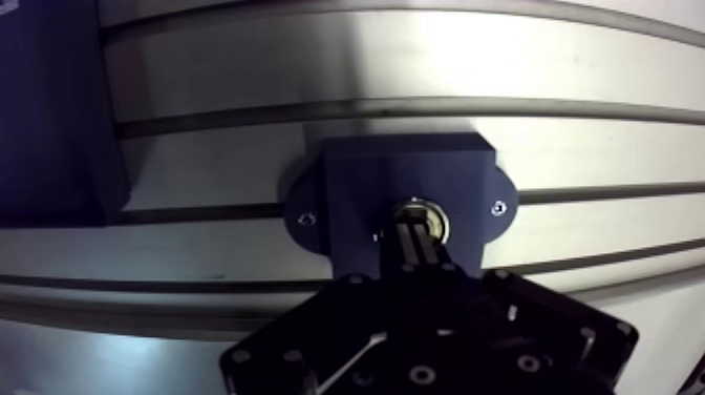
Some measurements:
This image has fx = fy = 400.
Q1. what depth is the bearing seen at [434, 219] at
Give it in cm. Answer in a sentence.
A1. In this image, the depth of the bearing seen at [434, 219] is roughly 17.3 cm.

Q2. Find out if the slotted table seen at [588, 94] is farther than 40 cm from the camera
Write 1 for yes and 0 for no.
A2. 0

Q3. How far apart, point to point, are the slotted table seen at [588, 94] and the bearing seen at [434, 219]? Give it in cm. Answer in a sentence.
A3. The 3D distance between the slotted table seen at [588, 94] and the bearing seen at [434, 219] comes to 10.7 cm.

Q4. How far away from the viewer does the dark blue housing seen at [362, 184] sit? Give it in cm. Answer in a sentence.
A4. The z-distance from the camera to the dark blue housing seen at [362, 184] is 17.1 cm.

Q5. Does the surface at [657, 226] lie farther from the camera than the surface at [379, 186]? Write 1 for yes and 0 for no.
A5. 1

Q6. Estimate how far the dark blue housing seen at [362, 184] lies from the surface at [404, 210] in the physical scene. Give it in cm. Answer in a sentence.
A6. Measured in 3D, the distance from the surface at [404, 210] to the dark blue housing seen at [362, 184] is 2.1 cm.

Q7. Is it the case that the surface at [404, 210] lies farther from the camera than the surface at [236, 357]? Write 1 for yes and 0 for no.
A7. 1

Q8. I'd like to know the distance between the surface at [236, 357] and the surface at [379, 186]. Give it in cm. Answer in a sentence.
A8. Going straight from the surface at [236, 357] to the surface at [379, 186] covers 9.9 cm.

